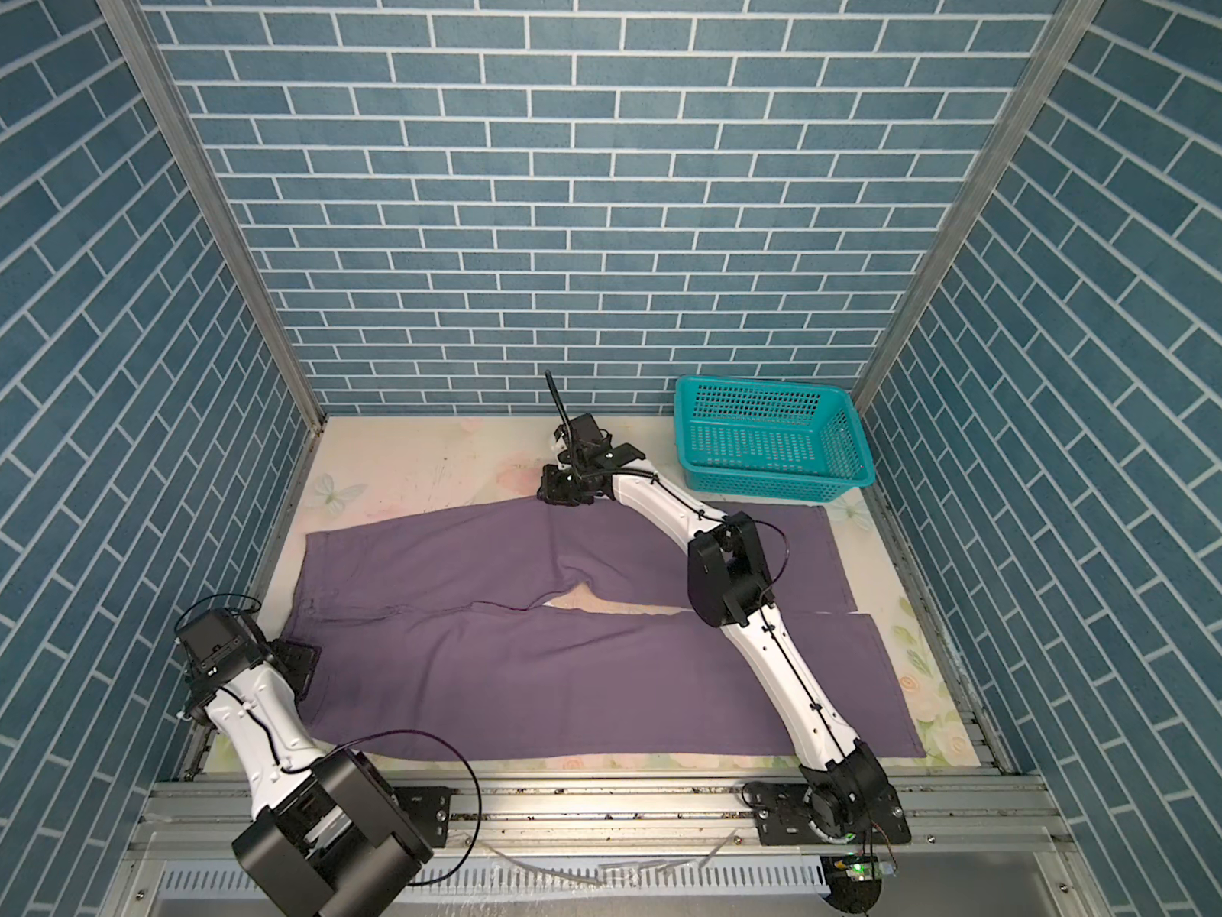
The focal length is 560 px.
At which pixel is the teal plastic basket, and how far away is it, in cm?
(751, 442), 119.2 cm
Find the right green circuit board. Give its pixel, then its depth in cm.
(858, 870), 73.0 cm
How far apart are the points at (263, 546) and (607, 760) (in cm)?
74.1
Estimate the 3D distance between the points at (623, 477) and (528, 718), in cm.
38.6
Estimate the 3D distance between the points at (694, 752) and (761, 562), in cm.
31.0
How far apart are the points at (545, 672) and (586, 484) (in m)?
0.304
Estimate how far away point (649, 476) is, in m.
0.787
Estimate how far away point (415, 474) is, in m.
1.133
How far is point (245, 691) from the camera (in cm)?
53.2
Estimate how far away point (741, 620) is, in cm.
69.7
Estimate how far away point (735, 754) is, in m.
0.805
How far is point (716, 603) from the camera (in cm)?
69.3
